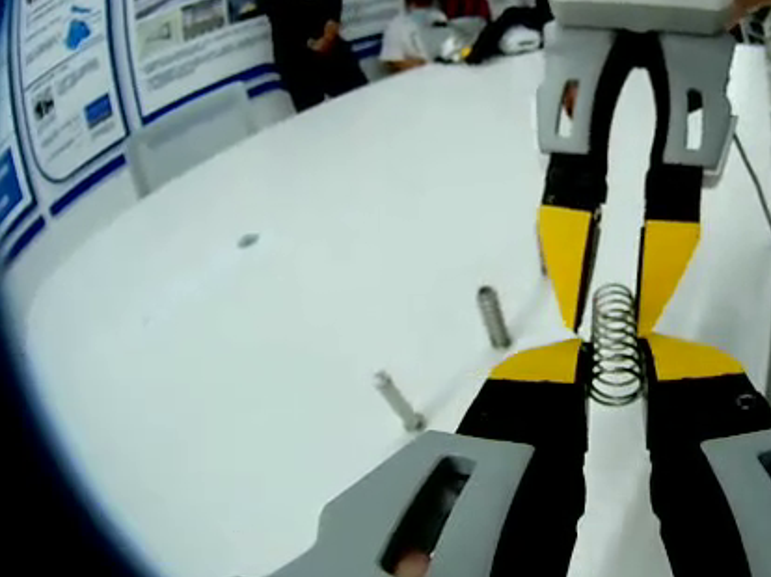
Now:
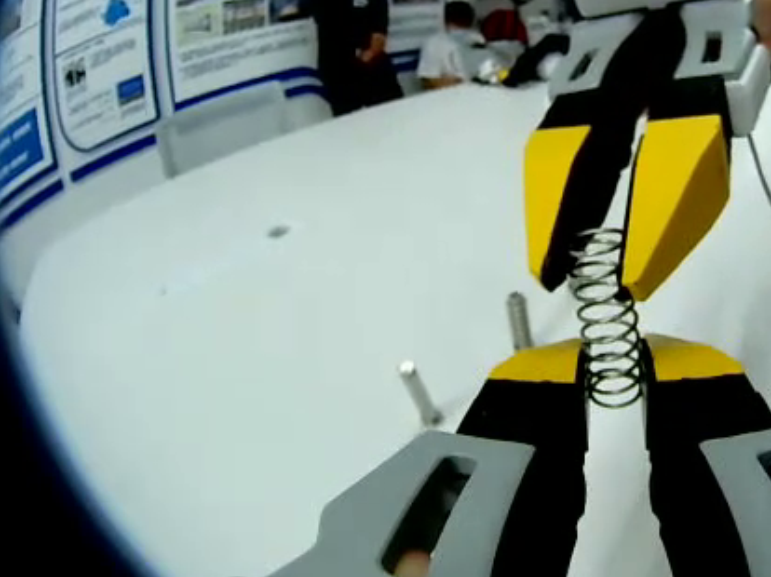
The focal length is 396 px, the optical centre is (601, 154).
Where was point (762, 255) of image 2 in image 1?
[743, 227]
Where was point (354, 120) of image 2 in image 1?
[319, 115]
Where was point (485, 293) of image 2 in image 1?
[457, 288]
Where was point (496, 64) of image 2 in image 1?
[458, 41]
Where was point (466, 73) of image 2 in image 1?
[428, 53]
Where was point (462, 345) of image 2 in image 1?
[439, 342]
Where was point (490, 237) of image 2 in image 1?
[460, 224]
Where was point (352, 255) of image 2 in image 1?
[324, 257]
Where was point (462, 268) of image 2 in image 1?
[433, 260]
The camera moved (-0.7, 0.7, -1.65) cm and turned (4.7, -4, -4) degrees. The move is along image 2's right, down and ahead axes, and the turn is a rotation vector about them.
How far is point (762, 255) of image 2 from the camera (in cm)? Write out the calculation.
In image 1: (743, 227)
Lens distortion: too large to triangulate
Estimated depth ~ 41.0 cm
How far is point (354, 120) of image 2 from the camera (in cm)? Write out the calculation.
In image 1: (319, 115)
Lens distortion: too large to triangulate
Estimated depth ~ 95.5 cm
